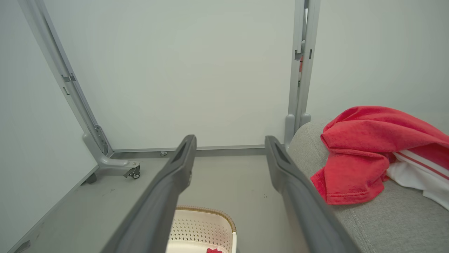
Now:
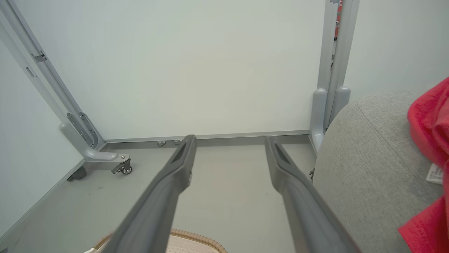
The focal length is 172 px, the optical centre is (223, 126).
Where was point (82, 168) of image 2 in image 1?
[94, 173]
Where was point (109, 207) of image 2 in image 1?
[123, 205]
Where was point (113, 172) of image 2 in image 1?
[125, 176]
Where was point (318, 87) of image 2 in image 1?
[289, 113]
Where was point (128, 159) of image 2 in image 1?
[138, 166]
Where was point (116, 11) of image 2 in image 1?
[144, 51]
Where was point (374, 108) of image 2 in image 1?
[312, 128]
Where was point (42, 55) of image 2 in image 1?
[71, 77]
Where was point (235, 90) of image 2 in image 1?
[229, 112]
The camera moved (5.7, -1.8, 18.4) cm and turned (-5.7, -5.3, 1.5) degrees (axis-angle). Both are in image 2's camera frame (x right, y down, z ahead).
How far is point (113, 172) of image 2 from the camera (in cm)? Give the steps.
In image 1: (125, 176)
Lens distortion: small
Corrected for the turn = (125, 176) rotated by (5.7, 5.3, -1.5) degrees = (148, 158)
Shift in x = 148 − 113 = 35 px
Pixels from centre = 148 − 223 = -75 px
Depth = (focal length × move right − pixels from centre × move ahead) / shift = (172 × 5.7 − (-75) × 18.4) / 35 = (980.4 − (-1380)) / 35 = 2360.4 / 35 = 67.4 cm
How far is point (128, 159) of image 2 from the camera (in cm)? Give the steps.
In image 1: (138, 166)
Lens distortion: small
Corrected for the turn = (138, 166) rotated by (5.7, 5.3, -1.5) degrees = (159, 149)
Shift in x = 159 − 128 = 31 px
Pixels from centre = 159 − 223 = -64 px
Depth = (focal length × move right − pixels from centre × move ahead) / shift = (172 × 5.7 − (-64) × 18.4) / 31 = (980.4 − (-1177.6)) / 31 = 2158 / 31 = 69.6 cm
